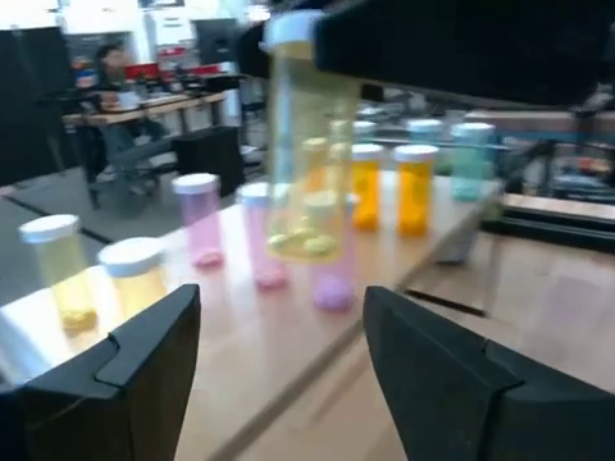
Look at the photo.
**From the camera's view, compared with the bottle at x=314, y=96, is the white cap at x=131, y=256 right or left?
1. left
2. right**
1

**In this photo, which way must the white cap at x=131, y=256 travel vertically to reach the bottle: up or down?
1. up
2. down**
1

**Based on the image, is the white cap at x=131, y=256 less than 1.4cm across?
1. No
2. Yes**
1

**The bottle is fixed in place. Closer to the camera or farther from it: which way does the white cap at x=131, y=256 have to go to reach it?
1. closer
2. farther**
1

